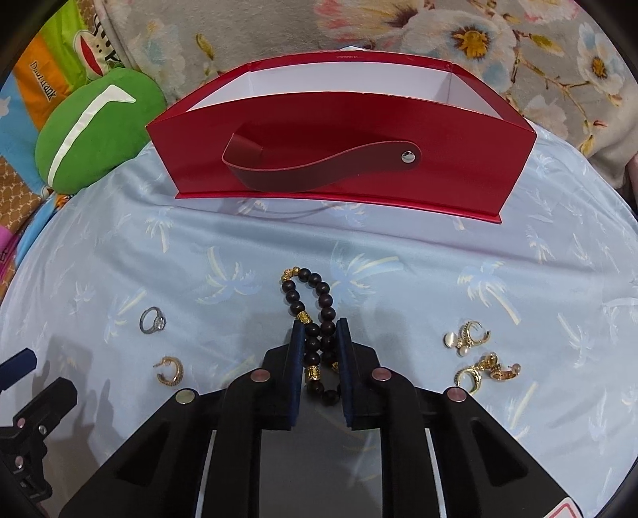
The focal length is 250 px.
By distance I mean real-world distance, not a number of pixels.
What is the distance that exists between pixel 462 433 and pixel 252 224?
0.173 m

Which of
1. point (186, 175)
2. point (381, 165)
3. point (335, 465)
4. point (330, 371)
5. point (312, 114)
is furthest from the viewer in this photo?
point (186, 175)

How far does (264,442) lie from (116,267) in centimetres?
19.5

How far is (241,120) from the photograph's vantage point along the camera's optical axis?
0.493 ft

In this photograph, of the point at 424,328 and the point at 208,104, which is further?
the point at 208,104

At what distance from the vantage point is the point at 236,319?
0.135m

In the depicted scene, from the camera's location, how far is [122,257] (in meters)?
0.175

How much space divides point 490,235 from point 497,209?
0.028 metres

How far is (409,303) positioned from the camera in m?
0.135

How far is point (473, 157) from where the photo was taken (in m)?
0.138

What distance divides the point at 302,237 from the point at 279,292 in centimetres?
4.2

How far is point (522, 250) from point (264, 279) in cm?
20.5

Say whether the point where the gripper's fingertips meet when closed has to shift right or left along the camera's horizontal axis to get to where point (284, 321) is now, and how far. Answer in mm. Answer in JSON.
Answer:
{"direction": "left", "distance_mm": 21}

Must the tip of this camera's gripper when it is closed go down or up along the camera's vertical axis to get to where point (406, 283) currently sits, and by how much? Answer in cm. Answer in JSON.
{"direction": "up", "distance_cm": 2.7}

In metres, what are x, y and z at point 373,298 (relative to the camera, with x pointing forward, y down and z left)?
(0.139, 0.018, -0.030)

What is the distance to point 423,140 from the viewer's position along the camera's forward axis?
0.458ft

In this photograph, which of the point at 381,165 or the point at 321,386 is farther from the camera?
the point at 381,165

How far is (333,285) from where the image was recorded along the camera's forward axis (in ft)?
0.479

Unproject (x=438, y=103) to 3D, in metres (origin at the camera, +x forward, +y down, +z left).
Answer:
(0.114, -0.101, -0.072)

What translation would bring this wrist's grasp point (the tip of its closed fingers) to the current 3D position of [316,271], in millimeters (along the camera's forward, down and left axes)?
(23, -34, 4)

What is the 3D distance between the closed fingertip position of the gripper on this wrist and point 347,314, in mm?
18

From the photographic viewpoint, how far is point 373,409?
63mm

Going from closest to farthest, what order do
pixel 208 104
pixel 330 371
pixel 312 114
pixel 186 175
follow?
pixel 330 371
pixel 312 114
pixel 186 175
pixel 208 104

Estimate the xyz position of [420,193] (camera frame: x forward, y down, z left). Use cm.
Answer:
(18.0, -6.0, -8.0)

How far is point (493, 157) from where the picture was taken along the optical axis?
0.132 meters

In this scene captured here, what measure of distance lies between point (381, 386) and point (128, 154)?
23.65 inches

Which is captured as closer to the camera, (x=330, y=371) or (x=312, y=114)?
(x=330, y=371)
